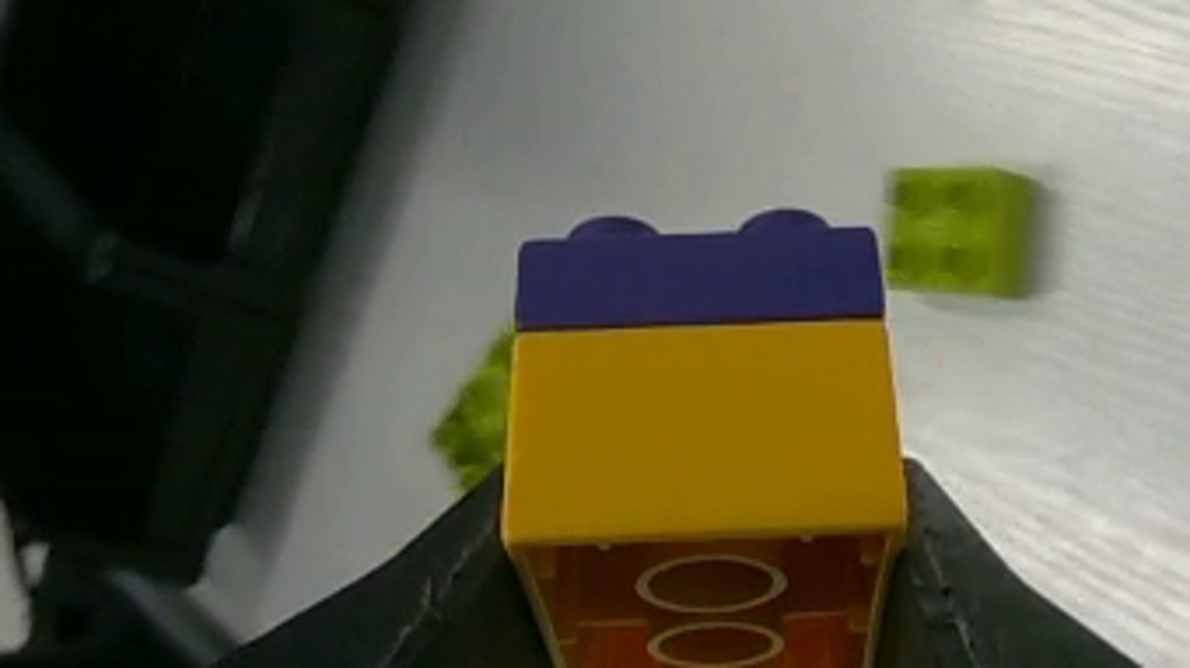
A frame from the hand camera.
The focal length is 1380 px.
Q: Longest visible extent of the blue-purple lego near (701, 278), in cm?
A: ~3.1 cm.
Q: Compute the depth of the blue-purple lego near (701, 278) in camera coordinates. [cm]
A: ~11.9 cm.
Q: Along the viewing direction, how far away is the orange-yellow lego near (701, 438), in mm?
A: ~112 mm.
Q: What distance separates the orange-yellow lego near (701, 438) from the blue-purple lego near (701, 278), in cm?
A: ~1.5 cm.
